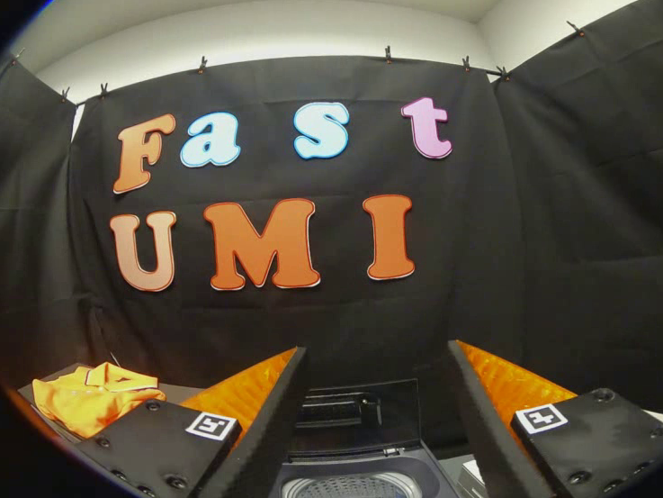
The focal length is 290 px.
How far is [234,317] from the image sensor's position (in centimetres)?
92.2

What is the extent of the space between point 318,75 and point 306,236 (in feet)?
2.380

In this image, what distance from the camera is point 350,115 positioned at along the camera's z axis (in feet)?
3.116

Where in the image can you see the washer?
[360, 494]

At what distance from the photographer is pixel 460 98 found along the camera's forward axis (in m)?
0.995

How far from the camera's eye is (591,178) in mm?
678

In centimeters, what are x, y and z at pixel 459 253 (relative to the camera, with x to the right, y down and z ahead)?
(45.6, 2.5, 97.3)

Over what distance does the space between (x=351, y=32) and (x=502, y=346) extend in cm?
198.5

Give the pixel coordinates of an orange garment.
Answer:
[94, 395]

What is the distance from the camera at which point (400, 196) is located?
0.957m

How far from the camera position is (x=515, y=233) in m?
0.992

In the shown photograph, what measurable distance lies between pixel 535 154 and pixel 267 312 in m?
1.227

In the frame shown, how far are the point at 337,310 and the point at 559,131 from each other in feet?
3.784

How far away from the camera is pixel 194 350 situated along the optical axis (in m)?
0.925

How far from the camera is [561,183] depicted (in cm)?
80.2

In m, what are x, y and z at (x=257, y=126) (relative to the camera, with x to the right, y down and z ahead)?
(-0.278, -0.485, 0.922)

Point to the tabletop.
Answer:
(56, 377)
